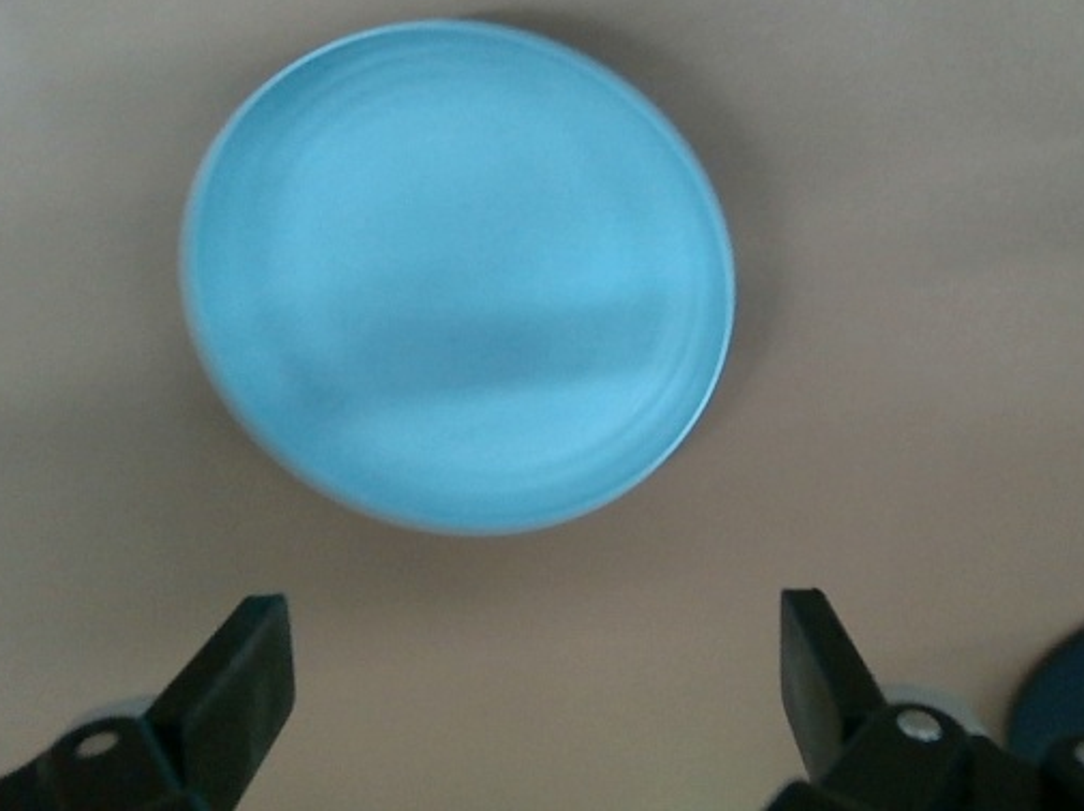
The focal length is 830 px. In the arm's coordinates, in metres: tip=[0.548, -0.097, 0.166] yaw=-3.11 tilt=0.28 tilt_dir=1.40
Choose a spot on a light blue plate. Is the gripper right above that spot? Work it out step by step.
Light blue plate: pixel (462, 284)
Where the gripper would land: (587, 282)
Error right in the picture: about -0.049 m
Error up in the picture: about -0.001 m
Picture right, in the arm's axes = (cos(yaw), sin(yaw)) = (cos(-3.11), sin(-3.11)) = (-1.000, -0.032)
Picture up, in the arm's axes = (-sin(yaw), cos(yaw)) = (0.032, -1.000)
Move = error right * picture right + error up * picture up = -0.049 * (-1.000, -0.032) + (-0.001) * (0.032, -1.000) = (0.049, 0.003) m
New position = tip + move = (0.548, -0.097) + (0.049, 0.003) = (0.597, -0.094) m
Length of the move = sqrt(0.049^2 + 0.003^2) = 0.049 m
Lined up (within 0.02 m)? 0.049 >= 0.02, so no
